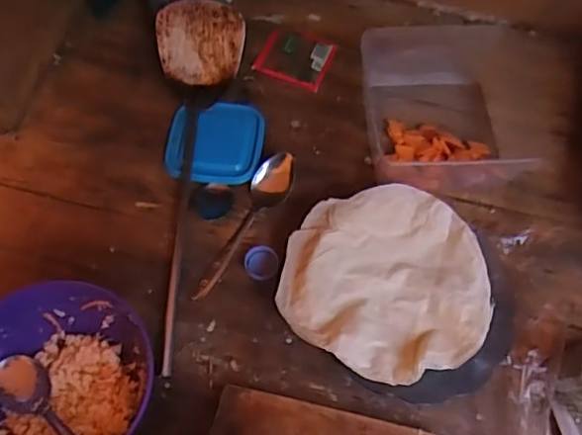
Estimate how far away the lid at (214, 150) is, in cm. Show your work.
Edge pixels: (165, 144), (264, 144)
Actual span ~ 10.4 cm
Span in pixels = 264 - 165 = 99 px
Focal length ~ 590 px
Depth = focal length * actual span / span in pixels = 590 * 10.4 / 99 = 62.0 cm
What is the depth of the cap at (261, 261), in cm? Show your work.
Edge pixels: (261, 245), (261, 281)
Actual span ~ 3.5 cm
Span in pixels = 281 - 245 = 36 px
Depth = focal length * actual span / span in pixels = 590 * 3.5 / 36 = 57.4 cm
